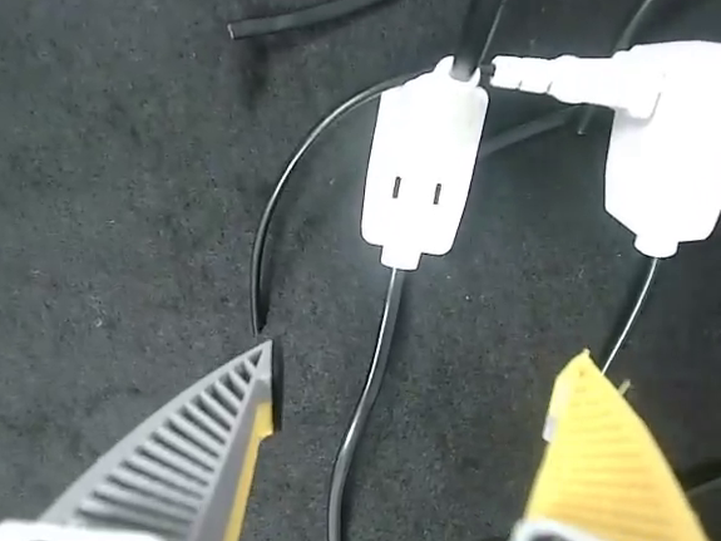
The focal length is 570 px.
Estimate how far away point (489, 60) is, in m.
0.176
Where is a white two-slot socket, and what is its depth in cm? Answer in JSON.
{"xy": [429, 123], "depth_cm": 15.7}
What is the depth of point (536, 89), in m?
0.151
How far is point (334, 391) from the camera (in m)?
0.210
